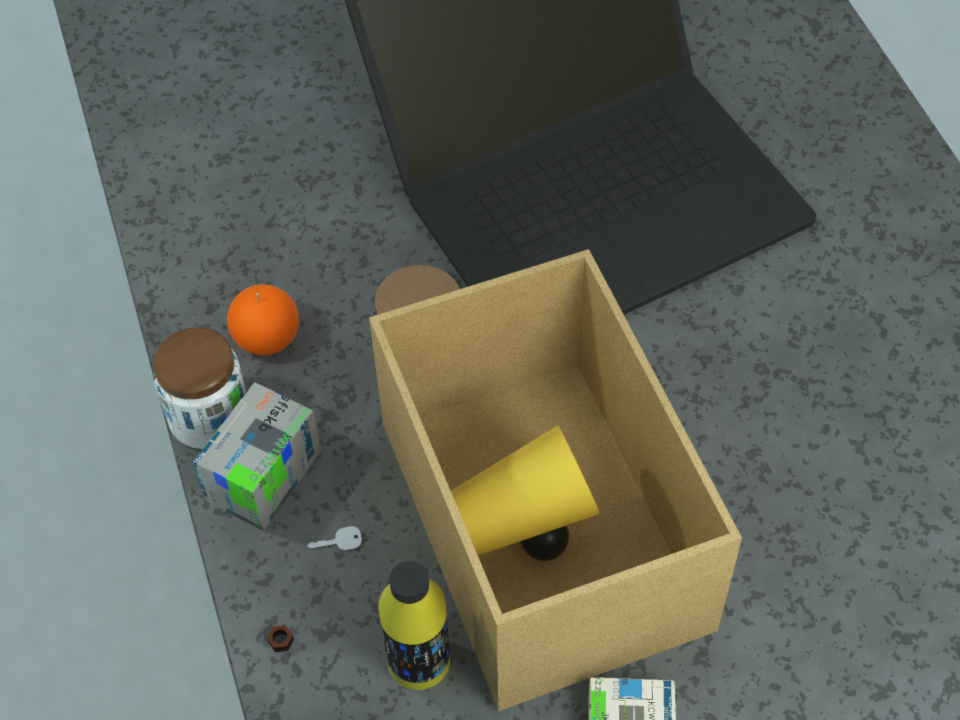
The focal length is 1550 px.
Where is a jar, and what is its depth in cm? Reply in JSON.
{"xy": [197, 383], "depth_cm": 135.7}
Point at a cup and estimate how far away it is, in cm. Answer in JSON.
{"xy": [525, 495], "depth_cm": 127.6}
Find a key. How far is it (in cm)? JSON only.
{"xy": [342, 540], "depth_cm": 137.4}
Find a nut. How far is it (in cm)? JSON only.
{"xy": [277, 632], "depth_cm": 132.3}
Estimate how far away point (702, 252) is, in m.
1.54
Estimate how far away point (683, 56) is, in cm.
166.3
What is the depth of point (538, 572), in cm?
135.3
